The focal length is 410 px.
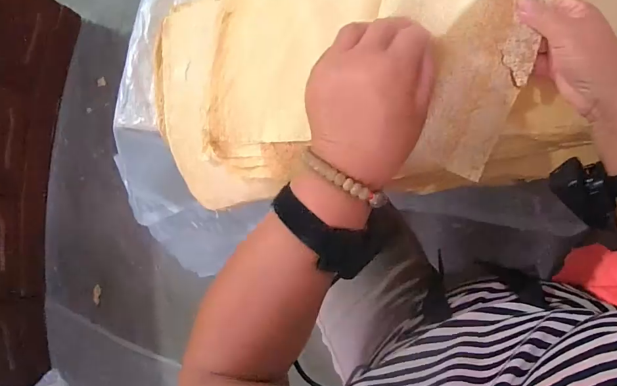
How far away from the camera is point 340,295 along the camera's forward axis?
0.493m

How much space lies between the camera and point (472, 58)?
0.314 meters

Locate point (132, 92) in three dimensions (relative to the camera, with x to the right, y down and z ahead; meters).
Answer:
(-0.259, -0.128, 0.528)

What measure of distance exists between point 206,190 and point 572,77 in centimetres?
41.4

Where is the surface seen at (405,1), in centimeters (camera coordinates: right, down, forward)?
(8.6, -17.8, 33.8)

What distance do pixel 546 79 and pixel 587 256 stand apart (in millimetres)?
326

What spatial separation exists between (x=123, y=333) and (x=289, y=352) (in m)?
1.145

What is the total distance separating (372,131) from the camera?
28.1 cm

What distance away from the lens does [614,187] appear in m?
0.264

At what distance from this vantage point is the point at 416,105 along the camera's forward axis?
292 mm

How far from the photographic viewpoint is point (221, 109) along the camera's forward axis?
44.2 cm

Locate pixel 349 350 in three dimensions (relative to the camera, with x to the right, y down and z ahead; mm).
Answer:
(43, 201, 486)

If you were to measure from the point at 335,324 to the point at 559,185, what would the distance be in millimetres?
320

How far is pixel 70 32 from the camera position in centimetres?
136.2

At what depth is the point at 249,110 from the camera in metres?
0.422

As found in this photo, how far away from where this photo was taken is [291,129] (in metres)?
0.400
